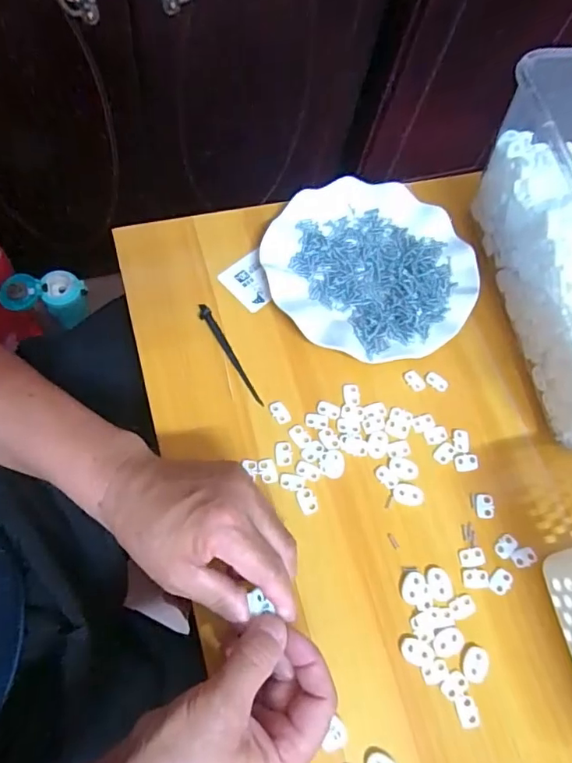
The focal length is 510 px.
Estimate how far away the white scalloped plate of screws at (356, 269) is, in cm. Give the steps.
Opposite edges: (260, 264), (478, 265)
True size ≈ 19.6 cm
Size in the image = √((478 - 260)² + (265 - 264)²) = 218 px
Depth = focal length × true size / size in the image = 510 × 19.6 / 218 = 45.9 cm
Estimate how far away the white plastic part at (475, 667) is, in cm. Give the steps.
Opposite edges: (475, 645), (475, 684)
True size ≈ 2.8 cm
Size in the image = 684 - 645 = 39 px
Depth = focal length × true size / size in the image = 510 × 2.8 / 39 = 36.6 cm
